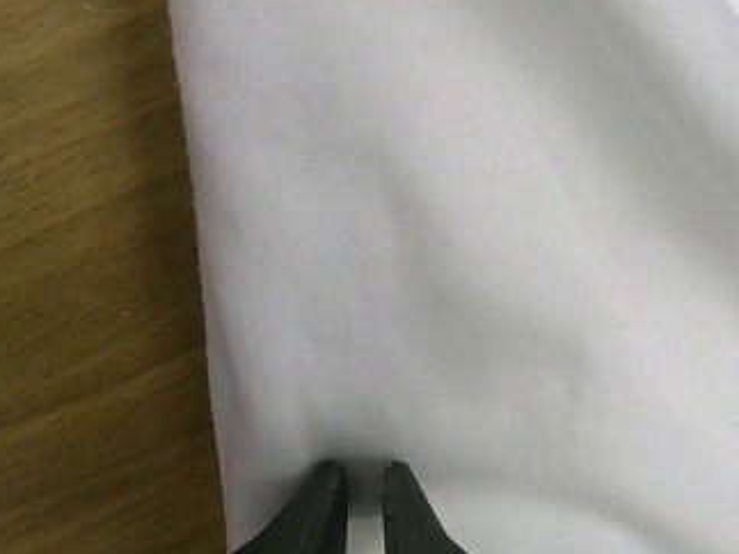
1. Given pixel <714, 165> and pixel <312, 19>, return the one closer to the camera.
pixel <312, 19>
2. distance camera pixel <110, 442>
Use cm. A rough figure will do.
14
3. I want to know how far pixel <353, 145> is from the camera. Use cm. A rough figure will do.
13
